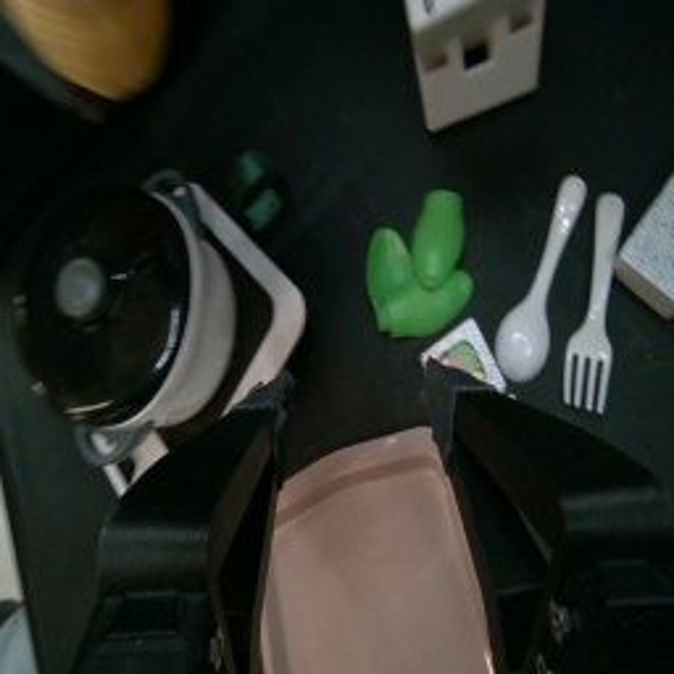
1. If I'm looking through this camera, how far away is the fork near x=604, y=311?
22.1cm
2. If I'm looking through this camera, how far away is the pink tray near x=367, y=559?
24.4cm
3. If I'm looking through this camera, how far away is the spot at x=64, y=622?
31.5cm
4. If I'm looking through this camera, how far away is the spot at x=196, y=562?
7.0cm
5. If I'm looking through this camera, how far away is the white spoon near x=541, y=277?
23.5cm
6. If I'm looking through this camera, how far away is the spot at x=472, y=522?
11.3cm
